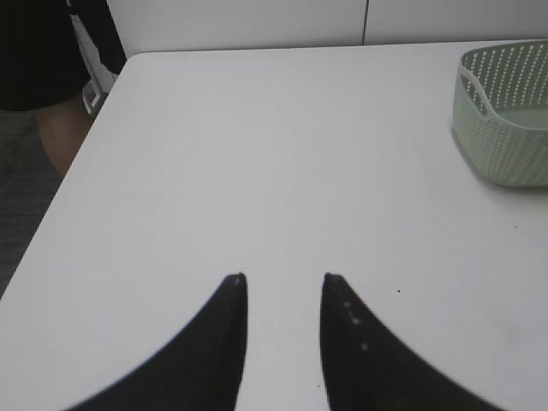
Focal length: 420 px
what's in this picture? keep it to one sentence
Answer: a mostly empty white table with a pale green basket at the right edge, two black gripper fingers at the bottom, and part of someone's bare leg and dark clothing at the upper left.
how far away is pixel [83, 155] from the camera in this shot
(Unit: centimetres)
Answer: I'd estimate 52.2 centimeters.
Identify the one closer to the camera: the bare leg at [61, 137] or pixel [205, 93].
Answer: Pixel [205, 93], it seems.
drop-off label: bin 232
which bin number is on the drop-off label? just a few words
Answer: bin 232
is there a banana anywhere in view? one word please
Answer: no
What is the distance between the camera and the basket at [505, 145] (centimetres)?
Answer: Close to 38.7 centimeters.
